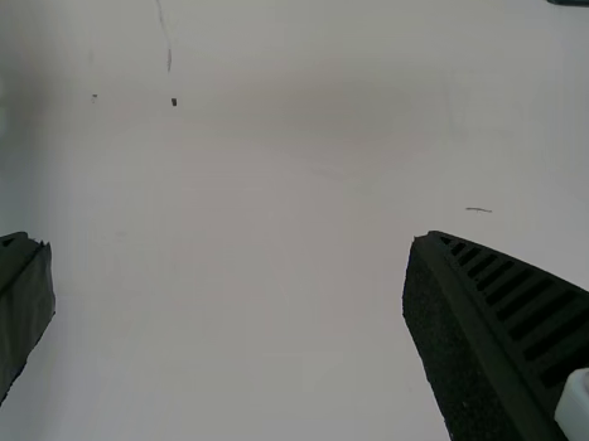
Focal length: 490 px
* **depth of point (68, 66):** 0.35m
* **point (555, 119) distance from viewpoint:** 0.45m
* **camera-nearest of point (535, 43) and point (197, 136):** point (197, 136)
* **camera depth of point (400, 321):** 0.37m
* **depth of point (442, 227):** 0.40m
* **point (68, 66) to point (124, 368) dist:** 0.22m
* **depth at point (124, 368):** 0.32m
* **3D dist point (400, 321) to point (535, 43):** 0.29m
